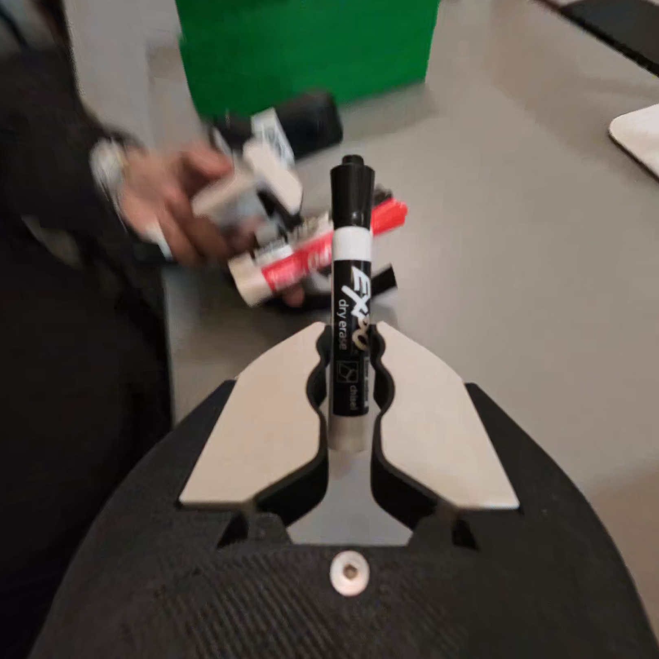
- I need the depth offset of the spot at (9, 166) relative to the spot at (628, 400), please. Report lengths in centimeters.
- Looks like 6.8 cm.
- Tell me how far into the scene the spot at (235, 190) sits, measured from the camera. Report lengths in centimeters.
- I'd estimate 20.2 cm.
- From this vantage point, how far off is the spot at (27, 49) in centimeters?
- Its depth is about 104.0 cm.
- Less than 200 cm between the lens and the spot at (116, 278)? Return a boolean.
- true
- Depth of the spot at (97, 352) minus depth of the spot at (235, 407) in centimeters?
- Roughly 17.5 cm.
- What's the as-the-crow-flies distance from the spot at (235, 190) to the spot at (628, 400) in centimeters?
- Around 28.8 cm, point to point.
